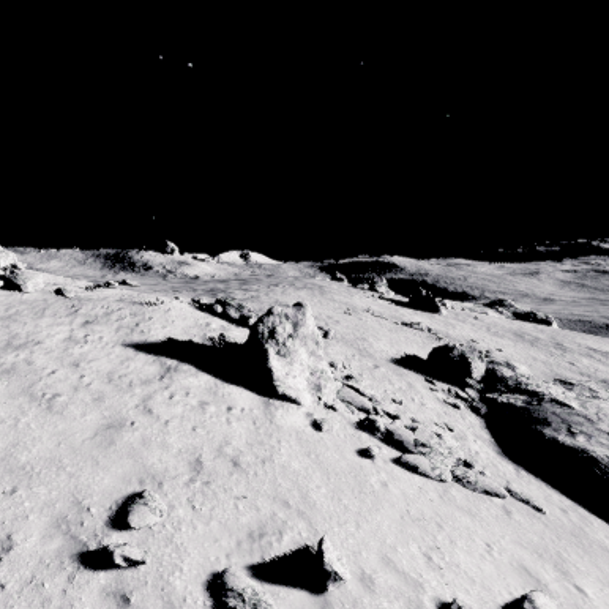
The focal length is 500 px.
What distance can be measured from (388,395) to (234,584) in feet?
46.1

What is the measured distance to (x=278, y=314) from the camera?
18070mm

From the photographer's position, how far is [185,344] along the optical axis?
720 inches

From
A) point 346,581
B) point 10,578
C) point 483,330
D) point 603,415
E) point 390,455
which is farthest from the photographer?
point 483,330

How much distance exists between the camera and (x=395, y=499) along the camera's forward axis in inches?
499

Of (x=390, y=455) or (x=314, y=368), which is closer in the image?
(x=390, y=455)

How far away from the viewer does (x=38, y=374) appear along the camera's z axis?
44.6 ft

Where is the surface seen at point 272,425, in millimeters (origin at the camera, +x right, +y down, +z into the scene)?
(-897, 3421, 14504)

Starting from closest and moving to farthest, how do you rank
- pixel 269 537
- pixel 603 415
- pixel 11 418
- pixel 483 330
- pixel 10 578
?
pixel 10 578 < pixel 269 537 < pixel 11 418 < pixel 603 415 < pixel 483 330

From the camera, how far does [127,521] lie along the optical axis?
29.3 ft

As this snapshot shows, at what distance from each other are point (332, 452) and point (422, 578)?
4589 millimetres

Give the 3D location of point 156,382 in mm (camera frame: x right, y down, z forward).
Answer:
(-4205, 2243, 14690)

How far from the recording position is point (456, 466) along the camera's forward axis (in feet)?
53.3

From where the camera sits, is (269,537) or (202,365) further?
(202,365)

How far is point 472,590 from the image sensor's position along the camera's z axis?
32.7ft

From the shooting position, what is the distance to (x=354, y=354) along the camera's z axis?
87.1ft

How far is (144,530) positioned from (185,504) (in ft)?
3.74

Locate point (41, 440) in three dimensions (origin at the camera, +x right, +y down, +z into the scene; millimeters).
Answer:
(-5465, 2849, 10823)

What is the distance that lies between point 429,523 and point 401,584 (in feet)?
9.24

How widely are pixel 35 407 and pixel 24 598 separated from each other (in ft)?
18.6

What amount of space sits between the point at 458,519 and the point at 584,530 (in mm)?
4636

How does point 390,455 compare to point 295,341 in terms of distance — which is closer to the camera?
point 390,455

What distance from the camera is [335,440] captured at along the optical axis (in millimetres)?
14898
